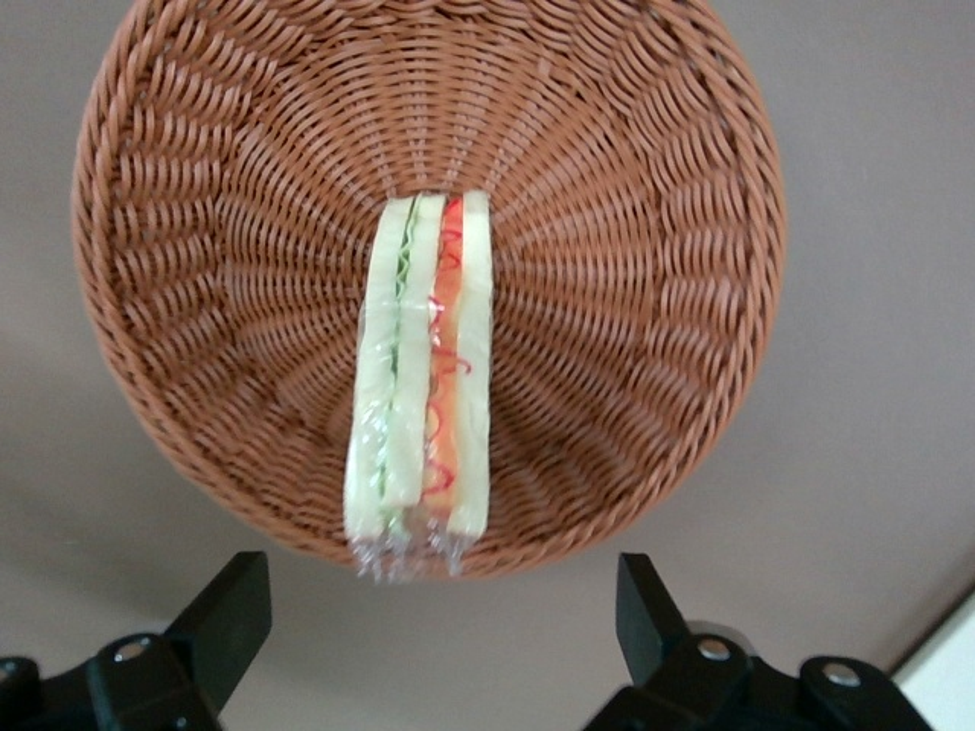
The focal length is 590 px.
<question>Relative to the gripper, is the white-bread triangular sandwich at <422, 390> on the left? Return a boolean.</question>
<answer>true</answer>
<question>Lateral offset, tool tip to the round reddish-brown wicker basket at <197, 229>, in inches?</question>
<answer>5.0 inches left</answer>
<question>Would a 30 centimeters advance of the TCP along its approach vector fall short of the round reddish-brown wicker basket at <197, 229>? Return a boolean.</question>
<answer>false</answer>
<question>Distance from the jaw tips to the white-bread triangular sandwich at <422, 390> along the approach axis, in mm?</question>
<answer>60 millimeters</answer>
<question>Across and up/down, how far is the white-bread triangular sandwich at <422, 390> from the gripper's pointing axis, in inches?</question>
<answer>0.5 inches left, 1.4 inches up</answer>
